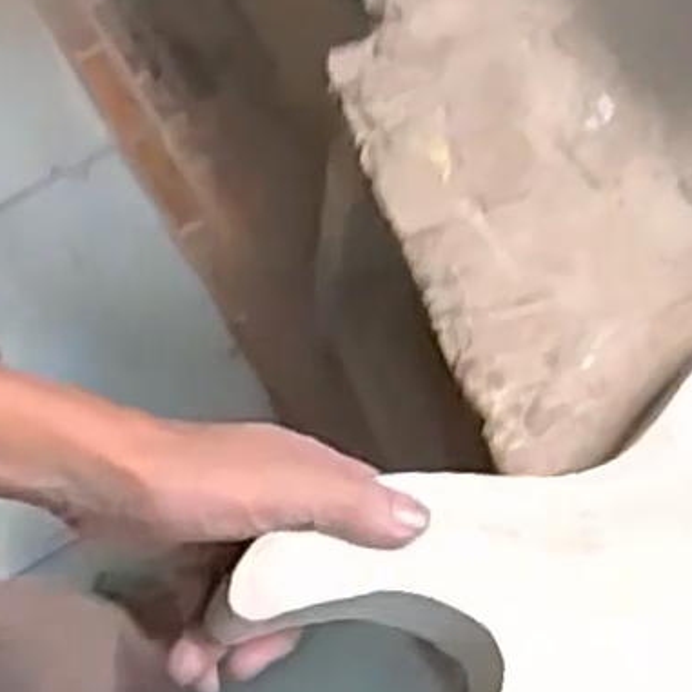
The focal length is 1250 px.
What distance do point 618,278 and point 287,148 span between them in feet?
2.596

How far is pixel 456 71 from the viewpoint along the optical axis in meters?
0.725

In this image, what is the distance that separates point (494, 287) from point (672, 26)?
198 mm

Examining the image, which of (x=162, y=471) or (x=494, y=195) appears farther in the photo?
(x=494, y=195)

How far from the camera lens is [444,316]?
68.5cm

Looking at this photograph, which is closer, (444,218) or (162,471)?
(162,471)

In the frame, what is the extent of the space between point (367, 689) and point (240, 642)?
82.0 centimetres

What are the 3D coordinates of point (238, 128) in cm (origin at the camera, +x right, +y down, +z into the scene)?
(-12.5, -25.5, 145.9)

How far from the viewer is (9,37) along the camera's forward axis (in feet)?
4.990

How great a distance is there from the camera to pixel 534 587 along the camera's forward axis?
0.502 meters

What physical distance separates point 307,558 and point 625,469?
6.16 inches

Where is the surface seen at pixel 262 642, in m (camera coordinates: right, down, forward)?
(-0.032, 0.115, 0.490)

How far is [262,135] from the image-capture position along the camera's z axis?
1446 mm

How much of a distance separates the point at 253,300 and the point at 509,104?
0.760 meters

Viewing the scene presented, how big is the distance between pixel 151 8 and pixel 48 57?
0.235 m

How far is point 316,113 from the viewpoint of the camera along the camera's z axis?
142.2cm

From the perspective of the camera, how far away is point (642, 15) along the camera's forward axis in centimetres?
73.0

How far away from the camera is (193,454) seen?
0.464m

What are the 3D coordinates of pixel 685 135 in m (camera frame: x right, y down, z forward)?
(0.197, -0.122, 0.716)

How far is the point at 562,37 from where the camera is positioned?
72.1 centimetres
